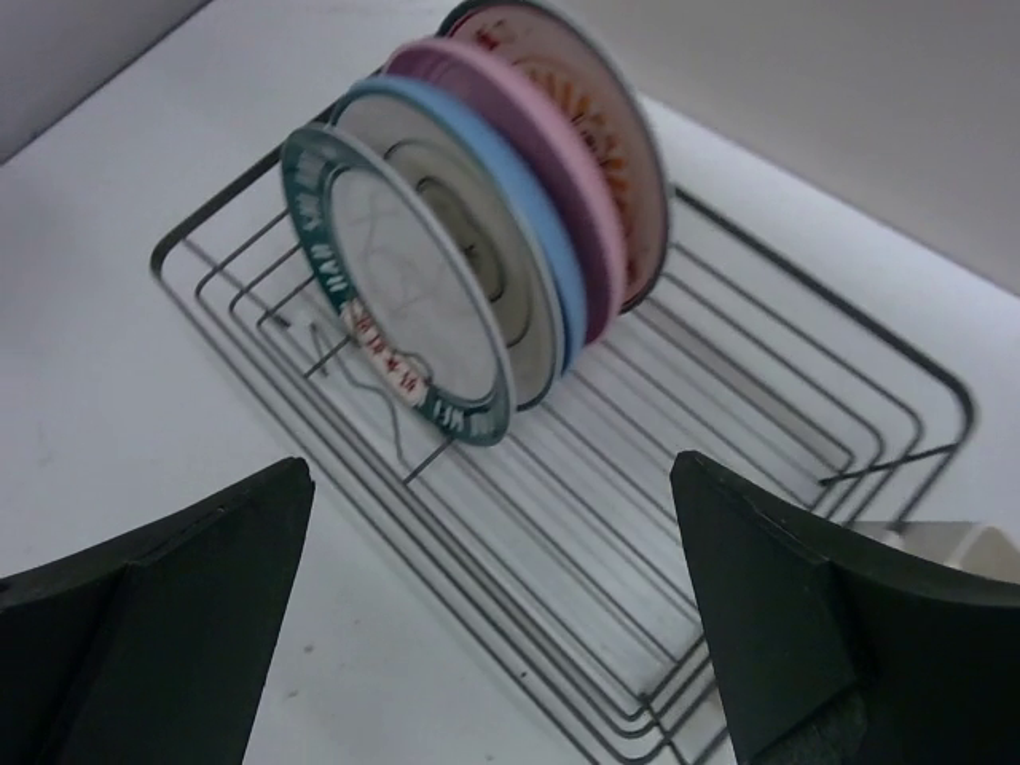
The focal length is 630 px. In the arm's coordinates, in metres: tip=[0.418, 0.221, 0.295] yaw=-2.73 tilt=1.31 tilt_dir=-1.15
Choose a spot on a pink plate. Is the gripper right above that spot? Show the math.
Pink plate: pixel (472, 75)
Where the gripper would land: (539, 599)
Offset right in the picture ~ -0.016 m
Offset up in the picture ~ 0.211 m
Picture right, in the arm's axes = (cos(yaw), sin(yaw)) = (cos(-2.73), sin(-2.73)) = (-0.916, -0.400)
Picture up, in the arm's axes = (-sin(yaw), cos(yaw)) = (0.400, -0.916)
Move = offset right * picture right + offset up * picture up = -0.016 * (-0.916, -0.400) + 0.211 * (0.400, -0.916) = (0.099, -0.187) m
New position = tip + move = (0.418, 0.221) + (0.099, -0.187) = (0.517, 0.034) m
Length of the move = sqrt(0.099**2 + (-0.187)**2) = 0.212 m
Lined up (within 0.02 m)? 0.212 >= 0.02, so no
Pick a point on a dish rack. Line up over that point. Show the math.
Dish rack: pixel (544, 537)
Where the gripper would land: (539, 599)
Offset right in the picture ~ 0.004 m
Offset up in the picture ~ 0.037 m
Picture right, in the arm's axes = (cos(yaw), sin(yaw)) = (cos(-2.73), sin(-2.73)) = (-0.916, -0.400)
Picture up, in the arm's axes = (-sin(yaw), cos(yaw)) = (0.400, -0.916)
Move = offset right * picture right + offset up * picture up = 0.004 * (-0.916, -0.400) + 0.037 * (0.400, -0.916) = (0.011, -0.035) m
New position = tip + move = (0.418, 0.221) + (0.011, -0.035) = (0.429, 0.186) m
Length of the move = sqrt(0.011**2 + (-0.035)**2) = 0.037 m
Lined up to begin with (within 0.02 m)? 0.037 >= 0.02, so no
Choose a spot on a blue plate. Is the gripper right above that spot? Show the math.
Blue plate: pixel (426, 134)
Where the gripper would land: (539, 599)
Offset right in the picture ~ -0.041 m
Offset up in the picture ~ 0.196 m
Picture right, in the arm's axes = (cos(yaw), sin(yaw)) = (cos(-2.73), sin(-2.73)) = (-0.916, -0.400)
Picture up, in the arm's axes = (-sin(yaw), cos(yaw)) = (0.400, -0.916)
Move = offset right * picture right + offset up * picture up = -0.041 * (-0.916, -0.400) + 0.196 * (0.400, -0.916) = (0.116, -0.163) m
New position = tip + move = (0.418, 0.221) + (0.116, -0.163) = (0.534, 0.058) m
Length of the move = sqrt(0.116**2 + (-0.163)**2) = 0.200 m
Lined up (within 0.02 m)? 0.200 >= 0.02, so no
